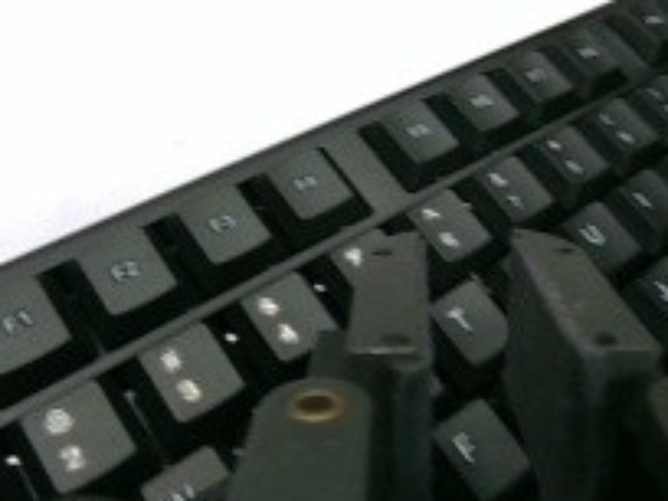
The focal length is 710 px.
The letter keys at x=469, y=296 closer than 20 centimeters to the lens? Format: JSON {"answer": true}
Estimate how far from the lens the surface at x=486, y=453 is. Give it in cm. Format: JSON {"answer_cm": 11.9}
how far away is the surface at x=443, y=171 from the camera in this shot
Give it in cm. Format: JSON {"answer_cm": 15.3}
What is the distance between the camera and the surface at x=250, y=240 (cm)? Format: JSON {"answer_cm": 13.3}
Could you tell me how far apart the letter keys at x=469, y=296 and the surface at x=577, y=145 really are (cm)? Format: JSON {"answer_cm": 5.1}
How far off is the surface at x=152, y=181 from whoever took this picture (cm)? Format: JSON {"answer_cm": 16.6}
